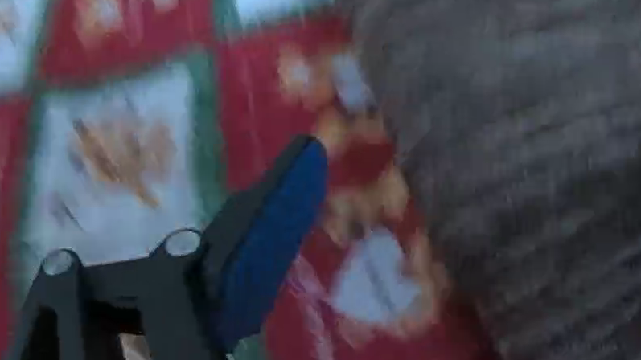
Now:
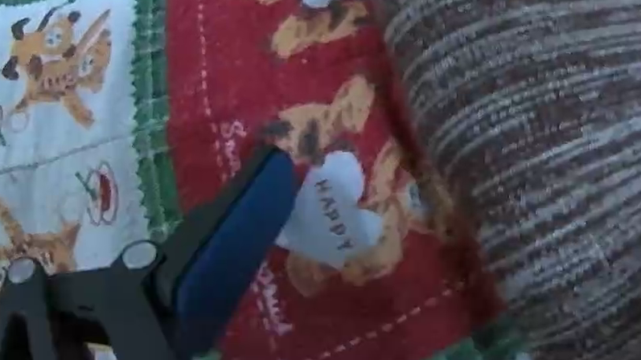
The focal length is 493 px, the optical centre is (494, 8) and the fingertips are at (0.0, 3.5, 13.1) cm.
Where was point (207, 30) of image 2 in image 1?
[259, 129]
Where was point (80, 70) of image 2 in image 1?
[145, 163]
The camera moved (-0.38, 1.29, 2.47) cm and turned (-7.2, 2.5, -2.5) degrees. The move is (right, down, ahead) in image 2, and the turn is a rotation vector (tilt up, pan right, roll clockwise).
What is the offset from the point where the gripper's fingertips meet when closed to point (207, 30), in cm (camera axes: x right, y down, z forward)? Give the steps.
In image 1: (259, 129)
Lens distortion: too large to triangulate
Depth ~ 13.4 cm
Right of the camera ~ -8.9 cm
Down from the camera ~ 0.7 cm
Offset = (right, down, depth) - fingertips = (-8.9, 0.7, 13.4) - (0.0, 3.5, 13.1) = (-8.9, -2.8, 0.3) cm
Between the fingers? no
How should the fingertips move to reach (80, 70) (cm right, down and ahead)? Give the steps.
In image 1: (145, 163)
Lens distortion: too large to triangulate
Depth ~ 11.3 cm
Right of the camera ~ -13.0 cm
Down from the camera ~ 1.9 cm
Offset = (right, down, depth) - fingertips = (-13.0, 1.9, 11.3) - (0.0, 3.5, 13.1) = (-13.0, -1.6, -1.8) cm
Between the fingers? no
